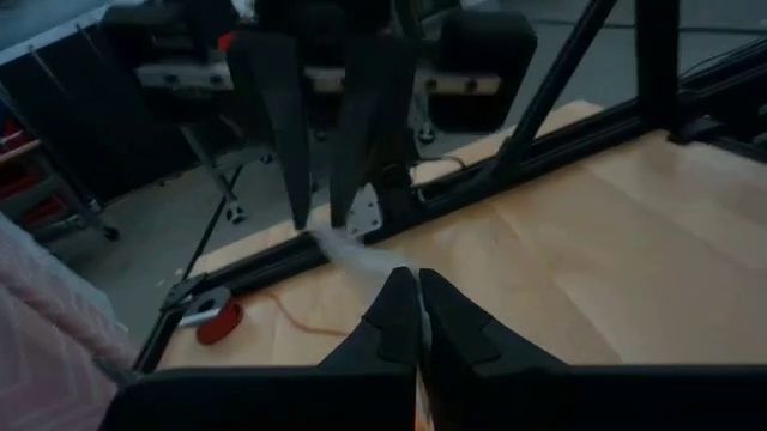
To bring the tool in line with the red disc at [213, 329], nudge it left.
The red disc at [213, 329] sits 474 mm from the camera.
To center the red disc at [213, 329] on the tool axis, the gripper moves 223 mm to the left and 235 mm down.
